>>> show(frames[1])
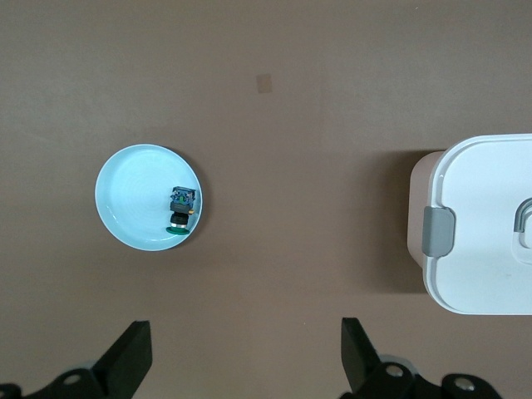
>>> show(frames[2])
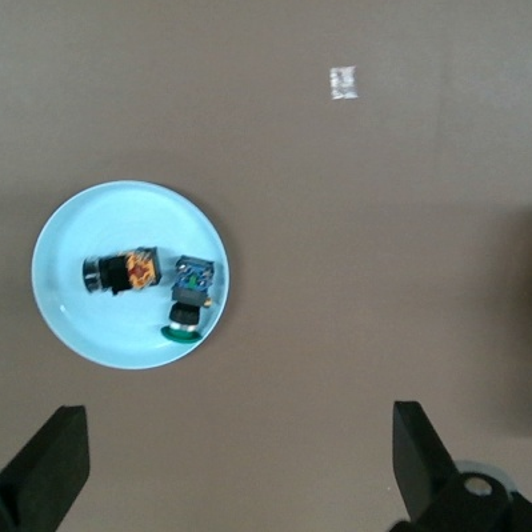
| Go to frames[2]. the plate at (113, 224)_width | 7.4 in |
